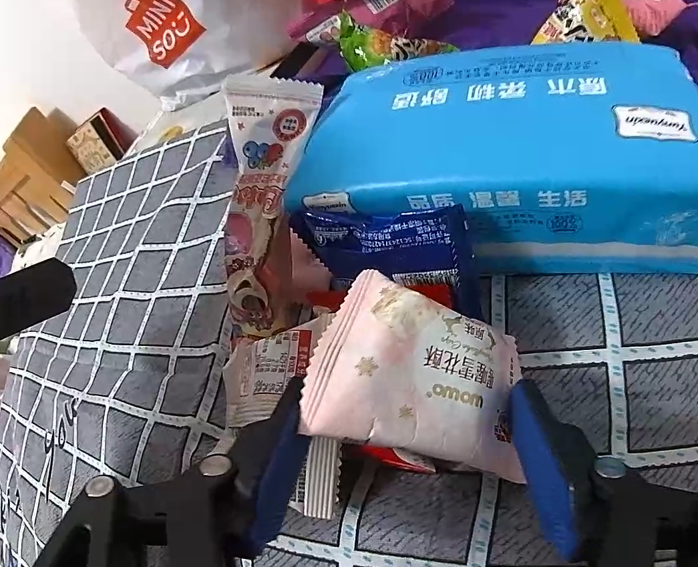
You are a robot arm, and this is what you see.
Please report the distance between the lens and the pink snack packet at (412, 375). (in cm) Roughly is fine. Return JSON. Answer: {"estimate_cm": 10}
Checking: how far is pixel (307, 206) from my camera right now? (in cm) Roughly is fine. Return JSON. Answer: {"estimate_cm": 15}
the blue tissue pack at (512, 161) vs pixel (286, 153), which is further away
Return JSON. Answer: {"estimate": "pixel (286, 153)"}
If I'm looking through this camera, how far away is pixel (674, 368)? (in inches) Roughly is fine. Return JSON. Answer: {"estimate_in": 4}
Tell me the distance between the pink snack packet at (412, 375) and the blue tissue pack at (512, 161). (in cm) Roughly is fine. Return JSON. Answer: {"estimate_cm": 7}
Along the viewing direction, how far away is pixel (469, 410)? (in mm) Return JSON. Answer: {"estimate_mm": 101}
